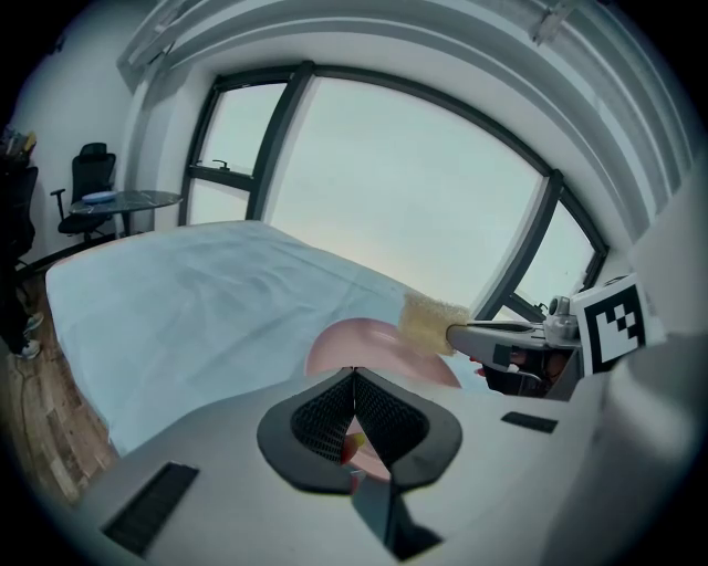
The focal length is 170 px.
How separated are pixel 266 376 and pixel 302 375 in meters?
0.05

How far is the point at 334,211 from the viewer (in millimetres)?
946

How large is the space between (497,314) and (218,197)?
7.270ft

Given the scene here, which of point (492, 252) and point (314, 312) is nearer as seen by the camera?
point (314, 312)

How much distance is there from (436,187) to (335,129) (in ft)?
2.21

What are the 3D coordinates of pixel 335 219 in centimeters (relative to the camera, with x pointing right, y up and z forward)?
(-10.9, 38.6, 96.1)

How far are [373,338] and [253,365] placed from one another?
20.4cm

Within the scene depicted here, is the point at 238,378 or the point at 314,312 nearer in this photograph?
the point at 238,378

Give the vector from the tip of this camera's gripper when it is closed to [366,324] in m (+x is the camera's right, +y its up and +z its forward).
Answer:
(0.016, -0.024, 0.200)

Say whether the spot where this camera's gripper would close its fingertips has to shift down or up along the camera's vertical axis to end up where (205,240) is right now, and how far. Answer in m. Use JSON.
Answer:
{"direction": "up", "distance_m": 0.175}

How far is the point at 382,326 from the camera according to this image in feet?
1.06

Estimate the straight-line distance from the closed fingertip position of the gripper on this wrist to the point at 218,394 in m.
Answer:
0.16

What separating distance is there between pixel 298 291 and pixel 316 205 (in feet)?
2.57

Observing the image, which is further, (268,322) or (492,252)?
(492,252)

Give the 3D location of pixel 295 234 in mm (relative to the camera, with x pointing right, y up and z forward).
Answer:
(-383, 322, 1044)

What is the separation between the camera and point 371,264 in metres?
1.01

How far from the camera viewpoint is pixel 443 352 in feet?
0.61

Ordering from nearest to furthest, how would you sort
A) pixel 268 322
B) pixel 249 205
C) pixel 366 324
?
pixel 268 322 < pixel 366 324 < pixel 249 205

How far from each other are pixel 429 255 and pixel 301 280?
2.599 feet

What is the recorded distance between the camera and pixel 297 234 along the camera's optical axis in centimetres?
104.3

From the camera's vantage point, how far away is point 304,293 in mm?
361

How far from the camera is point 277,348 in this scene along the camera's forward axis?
8.37 inches

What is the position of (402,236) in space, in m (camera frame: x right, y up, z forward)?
(0.277, 0.274, 0.920)

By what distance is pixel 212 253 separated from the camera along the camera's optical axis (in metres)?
0.34

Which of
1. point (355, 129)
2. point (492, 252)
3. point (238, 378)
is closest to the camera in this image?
point (238, 378)

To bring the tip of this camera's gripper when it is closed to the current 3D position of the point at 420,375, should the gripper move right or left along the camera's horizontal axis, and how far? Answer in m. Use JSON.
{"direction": "right", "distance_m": 0.113}

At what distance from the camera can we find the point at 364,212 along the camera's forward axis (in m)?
0.92
